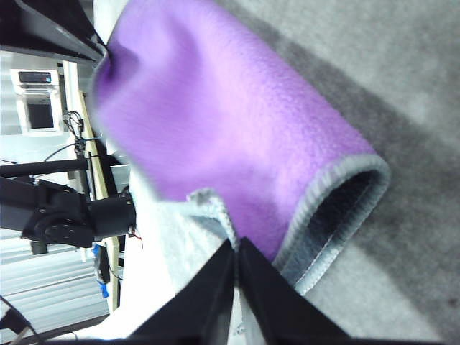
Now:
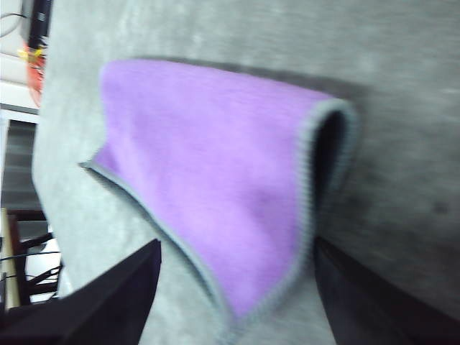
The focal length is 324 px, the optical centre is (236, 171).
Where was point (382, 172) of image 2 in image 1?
[404, 237]
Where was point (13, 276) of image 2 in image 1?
[96, 156]
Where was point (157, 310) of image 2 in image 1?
[200, 245]
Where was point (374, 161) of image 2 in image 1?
[398, 221]
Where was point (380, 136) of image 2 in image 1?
[411, 199]
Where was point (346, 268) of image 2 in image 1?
on the gripper
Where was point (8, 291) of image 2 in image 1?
[93, 168]
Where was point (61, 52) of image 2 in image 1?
out of view
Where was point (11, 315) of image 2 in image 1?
[93, 207]
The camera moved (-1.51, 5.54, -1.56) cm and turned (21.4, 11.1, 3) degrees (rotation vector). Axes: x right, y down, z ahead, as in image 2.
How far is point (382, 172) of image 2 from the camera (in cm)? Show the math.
Same point in image 1: (404, 237)
Lens distortion: small
Corrected for the turn = (404, 237) rotated by (-21.4, -11.1, -3) degrees = (355, 360)
Shift in y = 360 − 172 = 188 px
Pixels from centre = 360 − 171 = 189 px
Depth = (focal length × move down − pixels from centre × move ahead) / shift = (324 × 5.54 − 189 × (-1.56)) / 188 = (1794.96 − (-294.84)) / 188 = 2089.8 / 188 = 11.1 cm
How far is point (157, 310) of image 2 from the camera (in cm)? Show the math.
Same point in image 1: (200, 245)
Lens distortion: small
Corrected for the turn = (200, 245) rotated by (-21.4, -11.1, -3) degrees = (129, 404)
Shift in y = 404 − 310 = 94 px
Pixels from centre = 404 − 171 = 233 px
Depth = (focal length × move down − pixels from centre × move ahead) / shift = (324 × 5.54 − 233 × (-1.56)) / 94 = (1794.96 − (-363.48)) / 94 = 2158.44 / 94 = 23.0 cm
